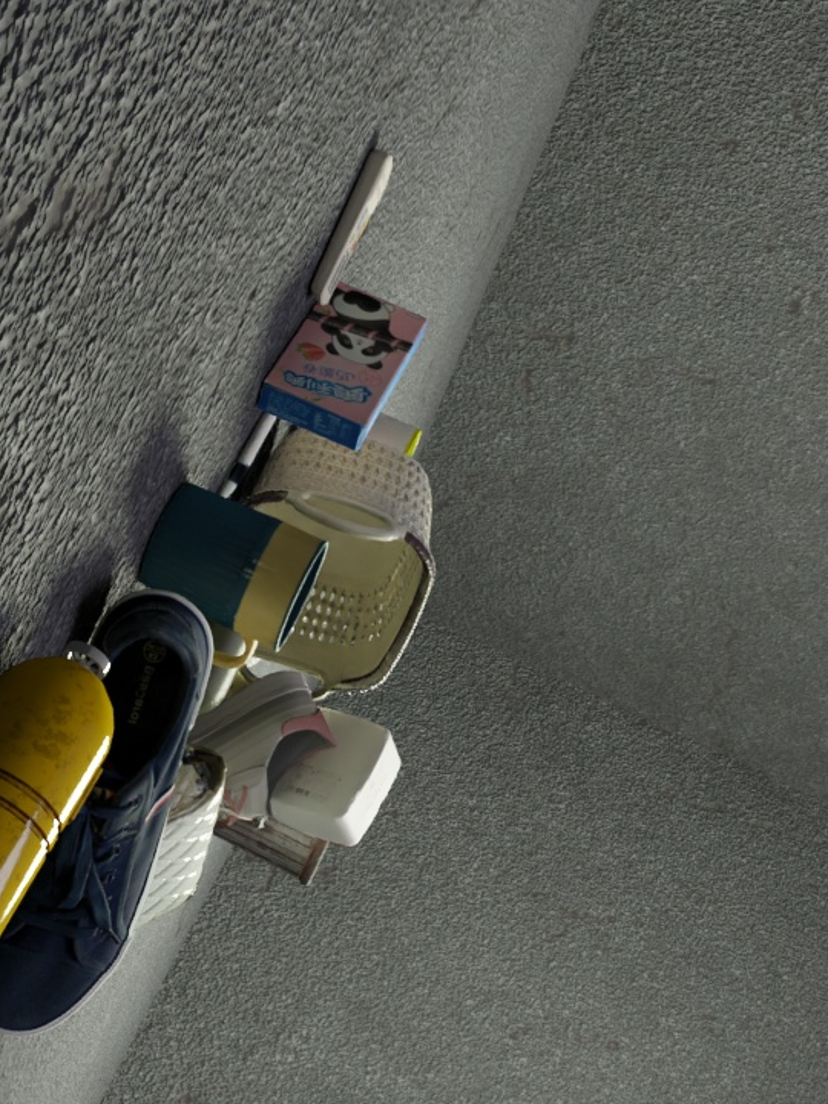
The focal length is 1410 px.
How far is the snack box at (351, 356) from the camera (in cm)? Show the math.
Endpoints: (376, 297), (302, 429)
Physical size ≈ 12.1 cm
Size in pixels = √((376 - 302)² + (429 - 297)²) = 151 px
Depth = focal length · physical size / size in pixels = 1410 · 12.1 / 151 = 113.0 cm
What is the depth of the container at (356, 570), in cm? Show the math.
Endpoints: (319, 437), (321, 693)
Physical size ≈ 22.8 cm
Size in pixels = √((321 - 319)² + (693 - 437)²) = 256 px
Depth = focal length · physical size / size in pixels = 1410 · 22.8 / 256 = 125.6 cm
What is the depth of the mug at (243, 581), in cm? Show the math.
Endpoints: (153, 527), (306, 603)
Physical size ≈ 11.7 cm
Size in pixels = √((306 - 153)² + (603 - 527)²) = 171 px
Depth = focal length · physical size / size in pixels = 1410 · 11.7 / 171 = 96.5 cm
